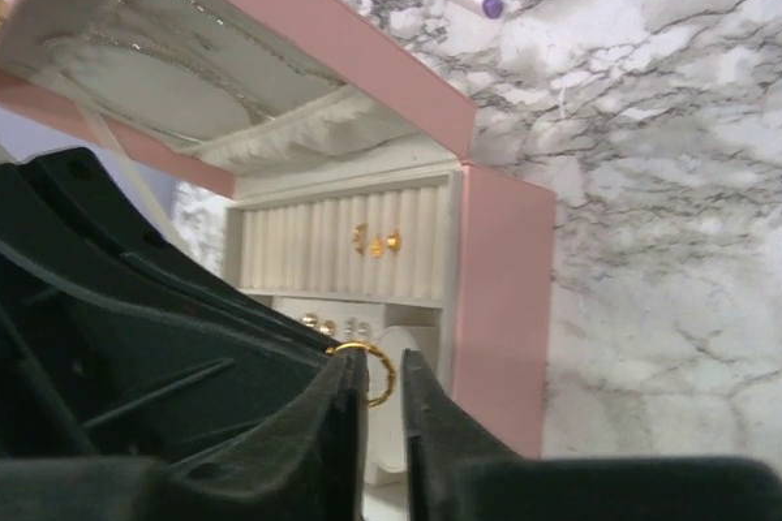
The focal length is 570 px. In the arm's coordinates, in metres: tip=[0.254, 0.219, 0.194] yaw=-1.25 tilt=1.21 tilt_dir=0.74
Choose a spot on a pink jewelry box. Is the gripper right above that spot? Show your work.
Pink jewelry box: at (505, 311)
Where the gripper would land: (665, 365)
Error right in the picture ≈ -0.059 m
Error up in the picture ≈ 0.027 m
Picture right, in the arm's axes = (cos(yaw), sin(yaw)) = (cos(-1.25), sin(-1.25)) = (0.315, -0.949)
Picture up, in the arm's axes = (-sin(yaw), cos(yaw)) = (0.949, 0.315)
Move = error right × picture right + error up × picture up = -0.059 × (0.315, -0.949) + 0.027 × (0.949, 0.315) = (0.007, 0.064) m
New position = tip + move = (0.254, 0.219) + (0.007, 0.064) = (0.261, 0.283) m
Length of the move = √(0.007² + 0.064²) = 0.064 m
Lined up (within 0.02 m)? 0.064 ≥ 0.02, so no
